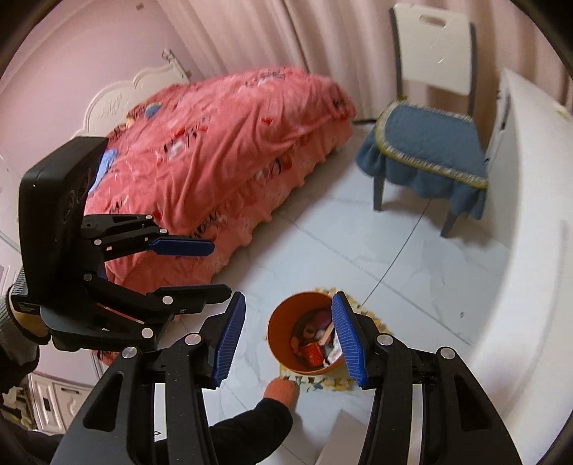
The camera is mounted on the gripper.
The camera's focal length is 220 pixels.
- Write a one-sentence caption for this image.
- A black gripper with blue-padded fingers points down at a round container of items on the floor of a bedroom.
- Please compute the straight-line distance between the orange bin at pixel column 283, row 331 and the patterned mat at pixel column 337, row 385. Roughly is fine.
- Around 291 mm
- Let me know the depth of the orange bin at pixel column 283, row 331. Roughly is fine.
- Around 651 mm
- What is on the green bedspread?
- The bedspread is red or coral, not green; it has a floral pattern.
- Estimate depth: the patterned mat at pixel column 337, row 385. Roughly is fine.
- Around 644 mm
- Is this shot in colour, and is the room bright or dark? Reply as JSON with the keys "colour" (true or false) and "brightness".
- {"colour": true, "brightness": "bright"}
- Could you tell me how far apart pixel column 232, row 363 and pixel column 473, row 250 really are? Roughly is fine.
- Around 1200 mm
